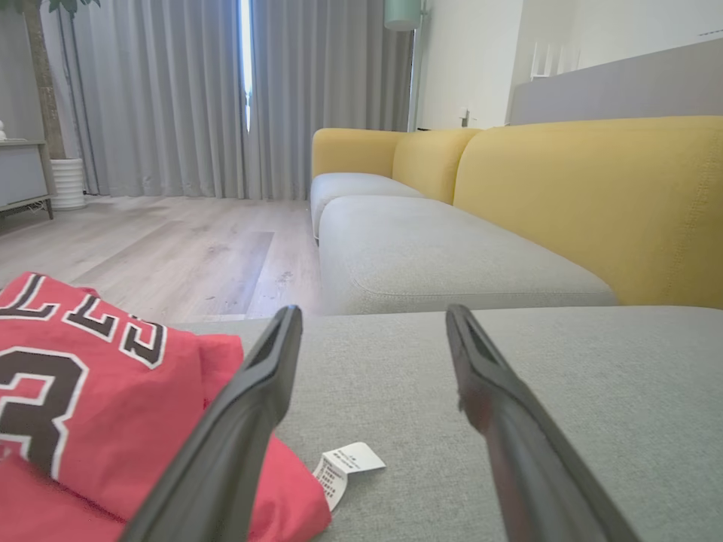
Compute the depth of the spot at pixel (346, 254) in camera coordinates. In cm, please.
84.4

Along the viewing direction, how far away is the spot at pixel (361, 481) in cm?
21.7

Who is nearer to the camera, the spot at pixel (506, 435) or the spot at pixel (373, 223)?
spot at pixel (506, 435)

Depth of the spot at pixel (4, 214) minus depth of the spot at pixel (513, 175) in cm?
126.5

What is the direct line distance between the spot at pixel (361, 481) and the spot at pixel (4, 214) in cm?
334.0

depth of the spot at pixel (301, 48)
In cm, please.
325.1

